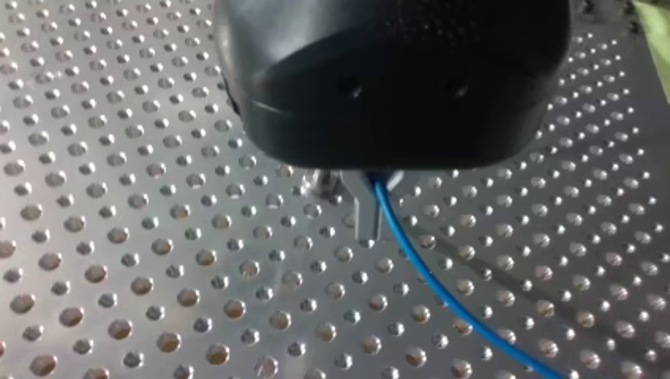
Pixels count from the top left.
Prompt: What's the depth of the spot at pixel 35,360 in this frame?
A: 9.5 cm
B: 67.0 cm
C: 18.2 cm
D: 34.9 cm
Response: C

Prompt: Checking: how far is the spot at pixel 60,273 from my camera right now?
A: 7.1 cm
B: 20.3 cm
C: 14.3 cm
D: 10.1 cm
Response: B

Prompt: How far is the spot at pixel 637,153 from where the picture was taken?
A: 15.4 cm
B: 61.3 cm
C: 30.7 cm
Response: C

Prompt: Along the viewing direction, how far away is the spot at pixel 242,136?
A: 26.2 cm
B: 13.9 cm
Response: A

